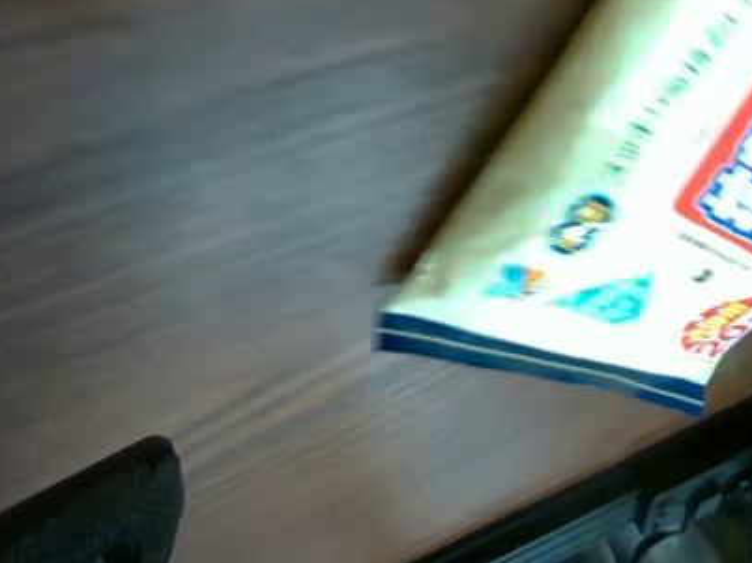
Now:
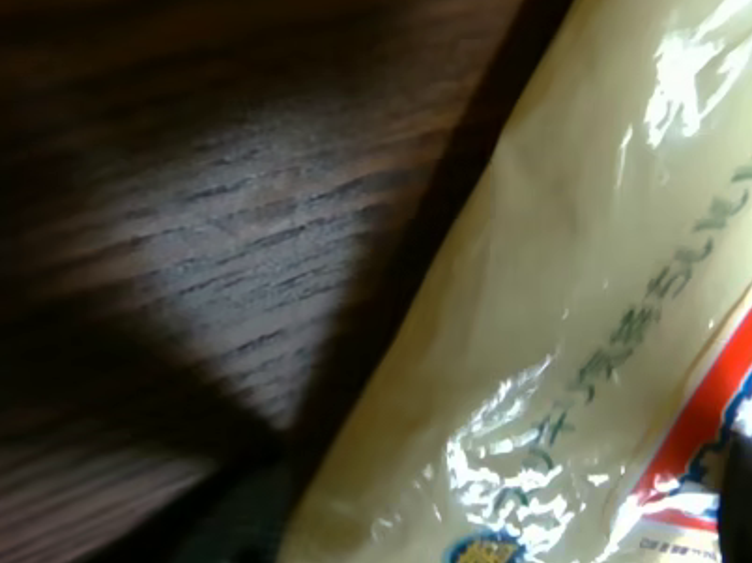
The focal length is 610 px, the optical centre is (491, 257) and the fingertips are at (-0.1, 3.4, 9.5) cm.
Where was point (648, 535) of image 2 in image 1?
[687, 232]
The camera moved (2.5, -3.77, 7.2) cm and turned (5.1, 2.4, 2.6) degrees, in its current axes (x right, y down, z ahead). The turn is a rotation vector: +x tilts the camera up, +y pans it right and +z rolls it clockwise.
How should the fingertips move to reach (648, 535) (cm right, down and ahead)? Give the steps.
Match in image 1: (687, 232)
Lens distortion: small
Corrected for the turn = (687, 232) rotated by (-5.1, -2.4, -2.6) degrees = (659, 278)
Disparity in y = 278 - 535 = -257 px
Pixels from centre = 278 - 257 = 21 px
Depth = (focal length * move down - pixels from centre * move ahead) / disparity = (610 * (-3.77) - 21 * 7.2) / (-257) = (-2299.7 - 151.2) / (-257) = -2450.9 / (-257) = 9.5 cm
Right of the camera = (x - centre x) * depth / focal length = (648 - 491) * 9.5 / 610 = 2.4 cm
Down from the camera = (y - centre y) * depth / focal length = (535 - 257) * 9.5 / 610 = 4.3 cm
From the fingertips = (right, down, depth) - fingertips = (2.4, 4.3, 9.5) - (-0.1, 3.4, 9.5) = (2.5, 0.9, 0.0) cm
Would closing now pinch that exact spot? maybe
